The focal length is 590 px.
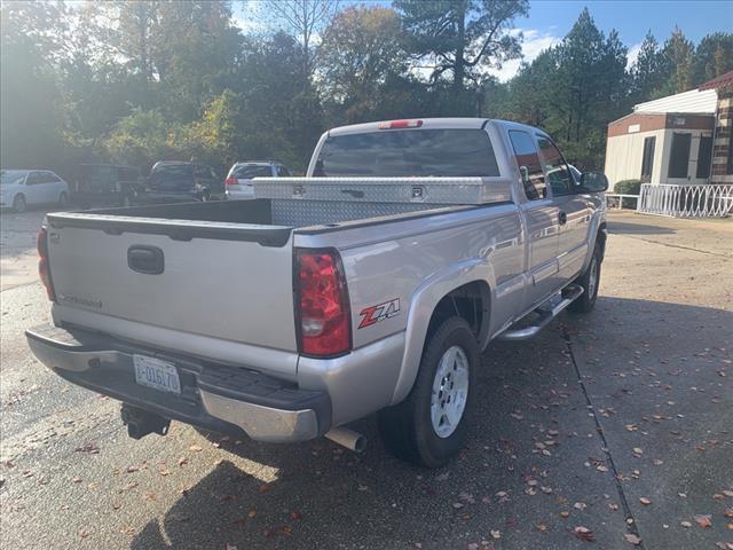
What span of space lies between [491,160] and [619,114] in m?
46.8

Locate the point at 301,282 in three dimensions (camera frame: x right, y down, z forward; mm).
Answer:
(-278, 32, 2518)

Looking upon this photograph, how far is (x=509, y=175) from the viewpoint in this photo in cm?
448

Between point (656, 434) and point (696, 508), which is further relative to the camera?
point (656, 434)

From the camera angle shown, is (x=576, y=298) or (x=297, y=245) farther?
(x=576, y=298)

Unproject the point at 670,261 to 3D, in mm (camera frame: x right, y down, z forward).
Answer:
(5654, -245, 10891)

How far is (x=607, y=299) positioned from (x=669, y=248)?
5806mm

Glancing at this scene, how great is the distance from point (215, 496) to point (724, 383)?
4.20 metres

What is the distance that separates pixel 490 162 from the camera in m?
4.58

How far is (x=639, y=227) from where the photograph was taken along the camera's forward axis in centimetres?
1689

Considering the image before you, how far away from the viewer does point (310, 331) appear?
8.39 feet

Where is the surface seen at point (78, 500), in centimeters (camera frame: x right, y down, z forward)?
(-159, 124, 323)

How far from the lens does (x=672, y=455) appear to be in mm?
3691

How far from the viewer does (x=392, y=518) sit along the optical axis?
10.0 ft

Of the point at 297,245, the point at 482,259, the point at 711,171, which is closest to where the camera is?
the point at 297,245

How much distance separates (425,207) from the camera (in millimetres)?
4281

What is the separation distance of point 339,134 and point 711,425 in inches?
148

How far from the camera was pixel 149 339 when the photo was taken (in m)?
3.07

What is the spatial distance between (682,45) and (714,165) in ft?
148

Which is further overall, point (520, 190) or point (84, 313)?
point (520, 190)

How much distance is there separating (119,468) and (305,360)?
177cm

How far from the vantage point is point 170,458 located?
3.71 meters

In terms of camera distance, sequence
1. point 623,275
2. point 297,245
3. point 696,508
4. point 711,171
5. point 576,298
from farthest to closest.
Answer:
1. point 711,171
2. point 623,275
3. point 576,298
4. point 696,508
5. point 297,245
